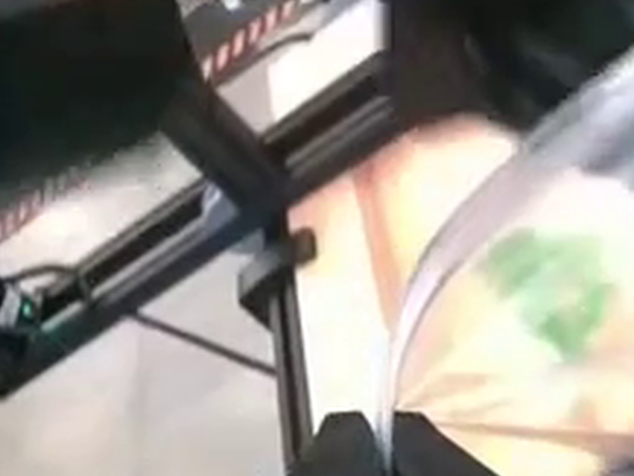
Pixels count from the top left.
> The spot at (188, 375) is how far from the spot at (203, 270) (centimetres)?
It comes to 143.9 centimetres.
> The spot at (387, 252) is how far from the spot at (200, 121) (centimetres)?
It comes to 14.7 centimetres.
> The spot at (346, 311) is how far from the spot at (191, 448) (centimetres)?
It comes to 143.6 centimetres.
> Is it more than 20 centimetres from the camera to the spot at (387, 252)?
Yes.
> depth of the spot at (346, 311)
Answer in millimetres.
It's roughly 538 millimetres from the lens.
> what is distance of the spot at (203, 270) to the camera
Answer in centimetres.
The spot at (203, 270) sits about 66.3 centimetres away.
